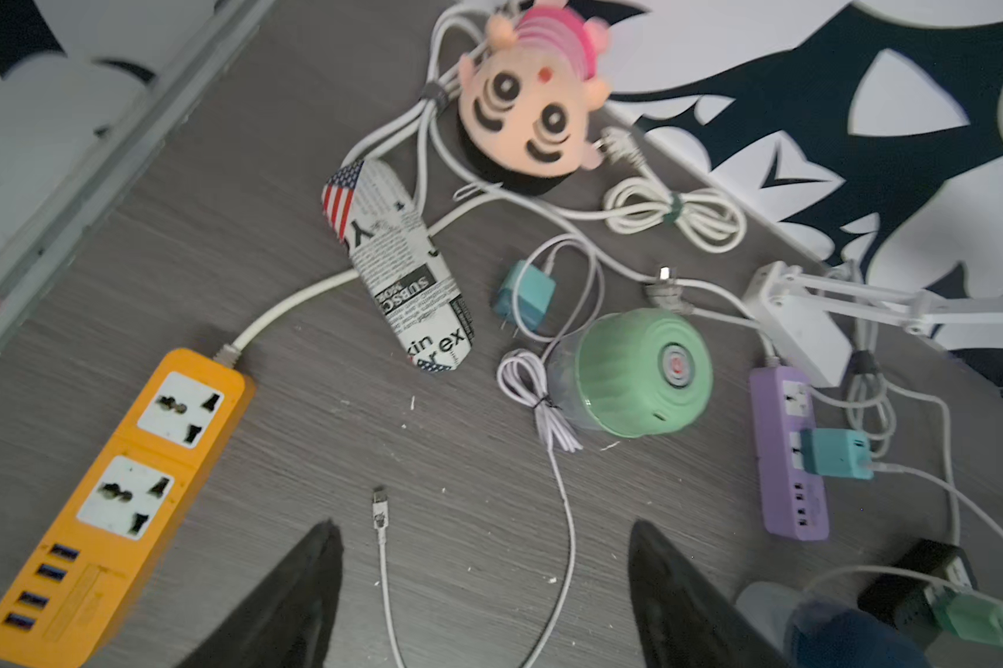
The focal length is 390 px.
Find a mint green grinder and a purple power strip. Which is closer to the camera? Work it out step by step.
Mint green grinder: at (630, 373), depth ≈ 25.0 cm
Purple power strip: at (794, 502), depth ≈ 37.6 cm
Compare the depths: 25.0 < 37.6
Closer: mint green grinder
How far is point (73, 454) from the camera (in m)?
0.23
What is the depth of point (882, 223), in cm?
49.6
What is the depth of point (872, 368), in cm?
47.0
